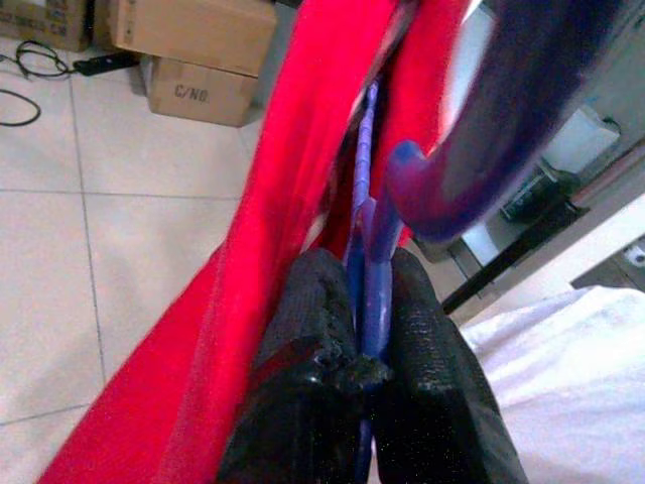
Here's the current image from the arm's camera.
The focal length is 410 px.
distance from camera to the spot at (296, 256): 9.0 cm.
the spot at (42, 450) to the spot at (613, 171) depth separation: 24.4 cm.
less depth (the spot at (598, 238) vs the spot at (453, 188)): The spot at (453, 188).
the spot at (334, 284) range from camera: 7.1 cm.
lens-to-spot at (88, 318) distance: 83.1 cm.
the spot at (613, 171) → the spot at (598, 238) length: 48.4 cm.
